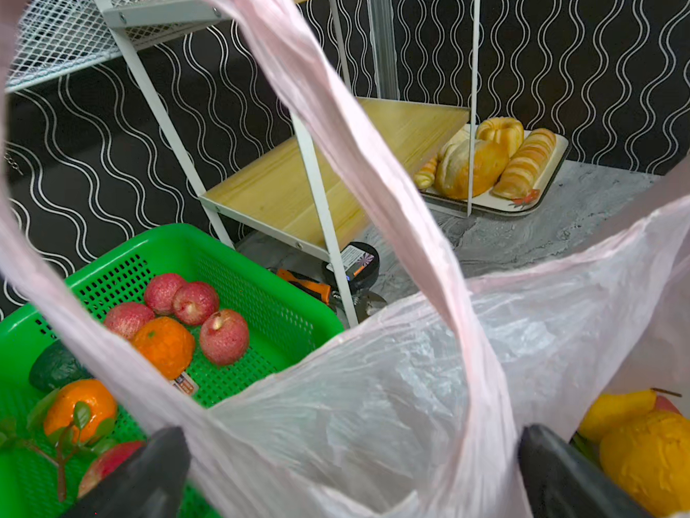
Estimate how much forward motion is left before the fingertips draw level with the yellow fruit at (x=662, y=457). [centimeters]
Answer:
6.2 centimeters.
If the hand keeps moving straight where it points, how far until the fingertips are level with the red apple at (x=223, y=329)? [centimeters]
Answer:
25.3 centimeters.
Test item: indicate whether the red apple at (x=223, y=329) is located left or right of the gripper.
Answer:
Left.
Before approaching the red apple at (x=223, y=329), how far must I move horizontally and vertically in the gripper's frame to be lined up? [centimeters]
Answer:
Left: 14.4 centimeters, down: 16.5 centimeters.
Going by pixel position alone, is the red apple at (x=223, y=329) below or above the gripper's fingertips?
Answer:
Above.
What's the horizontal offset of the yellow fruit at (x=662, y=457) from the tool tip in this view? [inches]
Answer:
Right: 6.9 inches.
